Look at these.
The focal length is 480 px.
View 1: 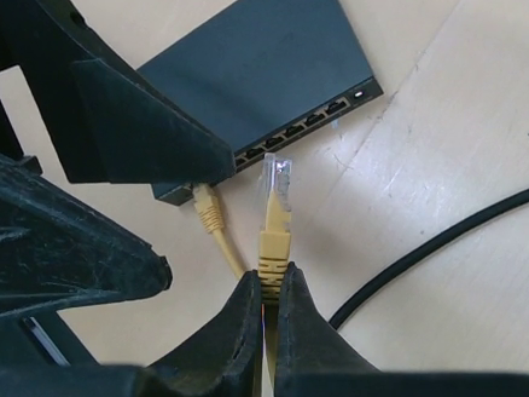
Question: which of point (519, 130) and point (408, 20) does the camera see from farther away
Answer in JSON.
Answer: {"estimate": "point (408, 20)"}

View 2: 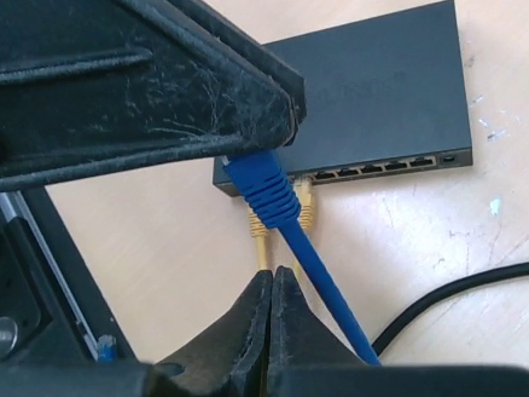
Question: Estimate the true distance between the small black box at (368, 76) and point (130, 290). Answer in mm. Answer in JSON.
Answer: {"estimate_mm": 214}

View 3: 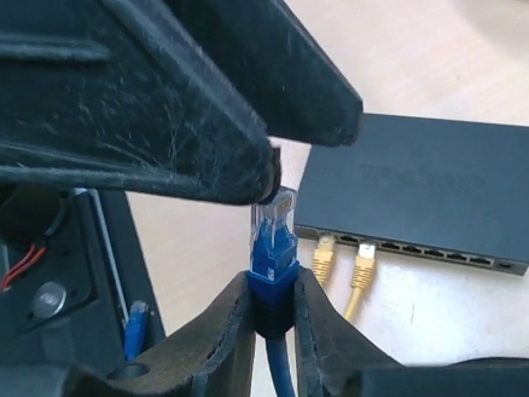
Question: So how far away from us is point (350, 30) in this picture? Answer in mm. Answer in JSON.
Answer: {"estimate_mm": 435}

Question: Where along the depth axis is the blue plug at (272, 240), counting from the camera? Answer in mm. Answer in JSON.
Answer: {"estimate_mm": 122}

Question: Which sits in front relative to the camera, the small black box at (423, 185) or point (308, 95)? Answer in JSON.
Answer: {"estimate": "point (308, 95)"}

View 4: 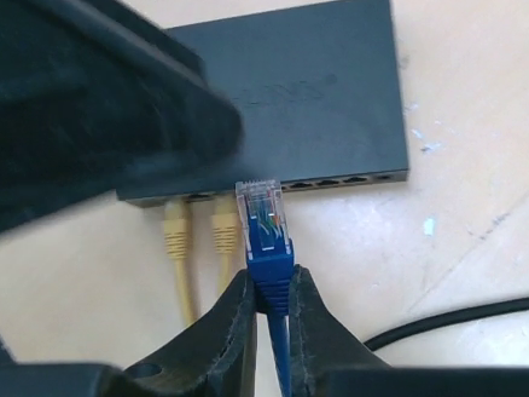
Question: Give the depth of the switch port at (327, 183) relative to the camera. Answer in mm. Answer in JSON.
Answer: {"estimate_mm": 255}

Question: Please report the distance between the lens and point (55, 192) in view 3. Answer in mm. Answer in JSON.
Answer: {"estimate_mm": 407}

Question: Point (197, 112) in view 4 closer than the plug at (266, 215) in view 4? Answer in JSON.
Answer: {"estimate": true}

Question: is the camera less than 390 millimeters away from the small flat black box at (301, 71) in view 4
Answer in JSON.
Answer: {"estimate": true}

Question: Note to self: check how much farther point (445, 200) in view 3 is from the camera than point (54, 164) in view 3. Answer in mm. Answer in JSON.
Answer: {"estimate_mm": 214}

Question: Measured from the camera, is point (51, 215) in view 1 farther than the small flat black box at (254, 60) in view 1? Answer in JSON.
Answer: {"estimate": false}

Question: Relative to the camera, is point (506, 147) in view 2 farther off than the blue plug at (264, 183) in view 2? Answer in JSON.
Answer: {"estimate": true}

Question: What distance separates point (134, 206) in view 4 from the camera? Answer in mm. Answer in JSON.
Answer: {"estimate_mm": 289}

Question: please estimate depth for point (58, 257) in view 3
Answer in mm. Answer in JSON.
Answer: {"estimate_mm": 399}

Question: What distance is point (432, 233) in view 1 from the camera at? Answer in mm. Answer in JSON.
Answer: {"estimate_mm": 254}

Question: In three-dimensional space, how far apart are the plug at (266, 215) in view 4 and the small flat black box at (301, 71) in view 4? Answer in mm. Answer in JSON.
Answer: {"estimate_mm": 150}

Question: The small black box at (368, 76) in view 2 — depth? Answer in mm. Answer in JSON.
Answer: {"estimate_mm": 288}

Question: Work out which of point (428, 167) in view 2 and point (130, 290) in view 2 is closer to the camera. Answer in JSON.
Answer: {"estimate": "point (428, 167) in view 2"}

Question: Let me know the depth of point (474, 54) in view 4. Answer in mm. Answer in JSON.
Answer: {"estimate_mm": 262}

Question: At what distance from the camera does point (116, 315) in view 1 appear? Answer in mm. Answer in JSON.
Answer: {"estimate_mm": 343}

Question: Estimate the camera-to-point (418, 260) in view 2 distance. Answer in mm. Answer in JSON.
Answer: {"estimate_mm": 262}

